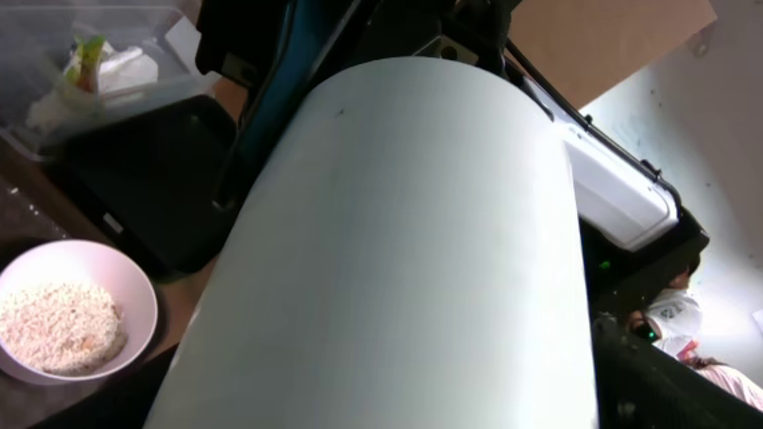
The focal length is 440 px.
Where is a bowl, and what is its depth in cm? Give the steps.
Location: (67, 261)
Endpoints: (70, 241), (70, 381)
Span in the image = 381 - 241 = 140 px
Actual span ≈ 11.4 cm
Depth = focal length * actual span / span in the image = 440 * 11.4 / 140 = 35.8 cm
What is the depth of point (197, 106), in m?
0.651
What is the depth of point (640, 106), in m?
3.112
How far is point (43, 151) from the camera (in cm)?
43.6
